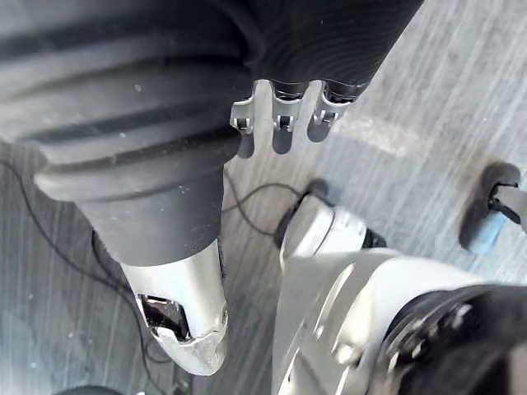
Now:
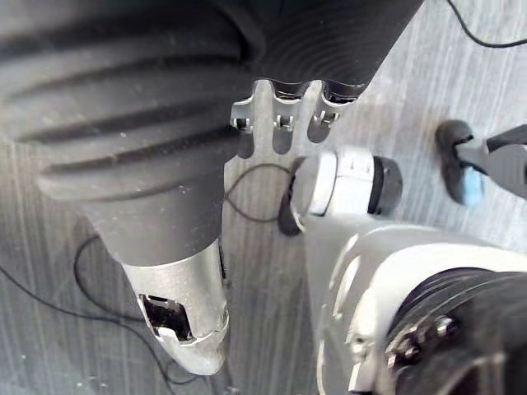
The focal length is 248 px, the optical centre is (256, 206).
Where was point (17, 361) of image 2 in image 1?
[24, 297]
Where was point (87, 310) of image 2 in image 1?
[94, 271]
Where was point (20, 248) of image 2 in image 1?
[53, 201]
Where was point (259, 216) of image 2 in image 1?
[263, 228]
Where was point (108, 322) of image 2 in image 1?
[108, 286]
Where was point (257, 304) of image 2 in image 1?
[241, 310]
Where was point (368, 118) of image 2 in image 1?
[386, 166]
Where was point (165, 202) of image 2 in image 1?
on the gripper
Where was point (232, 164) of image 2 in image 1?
[250, 176]
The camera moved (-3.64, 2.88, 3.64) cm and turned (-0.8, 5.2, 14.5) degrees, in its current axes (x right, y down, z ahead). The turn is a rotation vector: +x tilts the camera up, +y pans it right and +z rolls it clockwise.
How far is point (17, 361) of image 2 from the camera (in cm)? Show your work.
In image 1: (24, 297)
Lens distortion: small
Corrected for the turn = (24, 297) rotated by (0.8, -5.2, -14.5) degrees = (14, 364)
Parallax in x = 14 - 17 = -3 px, too small to triangulate
Depth by eye ≈ 83.1 cm
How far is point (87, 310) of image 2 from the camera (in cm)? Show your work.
In image 1: (94, 271)
Lens distortion: small
Corrected for the turn = (94, 271) rotated by (0.8, -5.2, -14.5) degrees = (84, 315)
Parallax in y = 315 - 310 = 5 px, too small to triangulate
Depth by eye ≈ 74.1 cm
